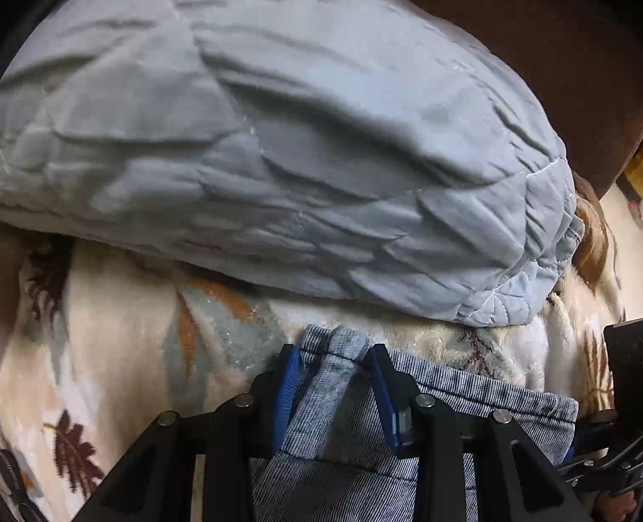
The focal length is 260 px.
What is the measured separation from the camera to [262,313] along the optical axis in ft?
0.428

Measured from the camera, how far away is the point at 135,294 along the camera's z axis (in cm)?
13.0

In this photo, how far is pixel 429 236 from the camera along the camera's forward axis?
77mm

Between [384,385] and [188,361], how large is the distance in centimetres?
10.2

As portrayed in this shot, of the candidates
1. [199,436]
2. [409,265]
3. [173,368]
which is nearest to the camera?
[199,436]

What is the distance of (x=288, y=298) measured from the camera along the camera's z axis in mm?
138

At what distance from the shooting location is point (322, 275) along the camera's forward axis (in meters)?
0.099

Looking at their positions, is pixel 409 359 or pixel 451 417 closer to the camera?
pixel 451 417

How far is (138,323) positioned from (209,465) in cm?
11.5

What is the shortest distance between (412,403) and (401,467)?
0.178 ft

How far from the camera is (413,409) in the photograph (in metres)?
0.069

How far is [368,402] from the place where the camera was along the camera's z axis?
103mm

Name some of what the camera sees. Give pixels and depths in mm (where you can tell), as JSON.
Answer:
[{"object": "big rumpled grey-blue quilt", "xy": [283, 154]}, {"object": "pants", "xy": [474, 404], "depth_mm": 99}]

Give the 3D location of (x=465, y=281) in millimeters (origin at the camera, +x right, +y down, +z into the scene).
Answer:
(60, 8, 96)

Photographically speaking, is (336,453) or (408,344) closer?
(336,453)

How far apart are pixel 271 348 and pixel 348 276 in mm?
57

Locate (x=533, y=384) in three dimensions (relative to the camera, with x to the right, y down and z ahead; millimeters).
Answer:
(145, 81, 117)

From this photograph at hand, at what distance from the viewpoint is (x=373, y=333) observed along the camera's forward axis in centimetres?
13.4
